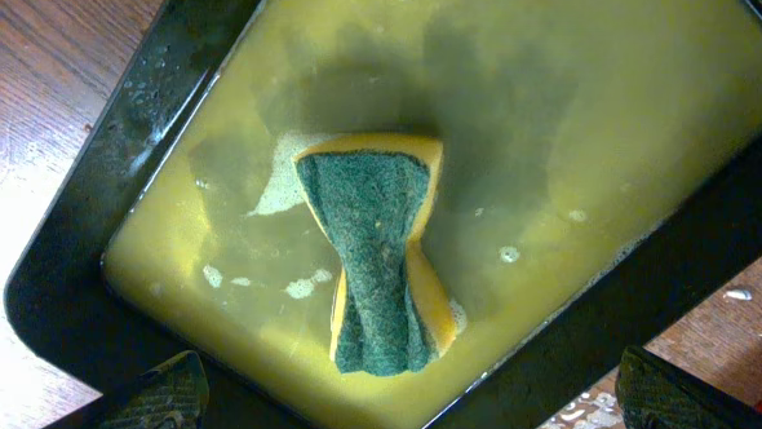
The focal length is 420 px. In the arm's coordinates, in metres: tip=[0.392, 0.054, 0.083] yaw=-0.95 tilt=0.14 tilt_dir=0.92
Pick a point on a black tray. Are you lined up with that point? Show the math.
Black tray: pixel (82, 328)
Going straight down, the gripper lands at: (418, 260)
Offset right in the image ≈ -0.140 m
Offset up in the image ≈ -0.035 m
Image right, in the arm's axes = (cos(yaw), sin(yaw)) = (cos(-0.95), sin(-0.95)) = (0.582, -0.813)
Image up, in the arm's axes = (-sin(yaw), cos(yaw)) = (0.813, 0.582)
Move = offset right · image right + offset up · image up = -0.140 · (0.582, -0.813) + (-0.035) · (0.813, 0.582) = (-0.110, 0.093) m
New position = tip + move = (0.392, 0.054) + (-0.110, 0.093) = (0.282, 0.147) m
Distance to move = √((-0.110)² + 0.093²) = 0.144 m
Lined up (within 0.02 m)? 0.144 ≥ 0.02, so no
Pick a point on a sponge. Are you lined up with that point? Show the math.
Sponge: pixel (368, 173)
Going straight down, the gripper lands at: (418, 260)
Offset right in the image ≈ -0.017 m
Offset up in the image ≈ 0.035 m
Image right, in the arm's axes = (cos(yaw), sin(yaw)) = (cos(-0.95), sin(-0.95)) = (0.582, -0.813)
Image up, in the arm's axes = (-sin(yaw), cos(yaw)) = (0.813, 0.582)
Move = offset right · image right + offset up · image up = -0.017 · (0.582, -0.813) + 0.035 · (0.813, 0.582) = (0.019, 0.034) m
New position = tip + move = (0.392, 0.054) + (0.019, 0.034) = (0.411, 0.088) m
Distance to move = √(0.019² + 0.034²) = 0.039 m
Lined up (within 0.02 m)? 0.039 ≥ 0.02, so no
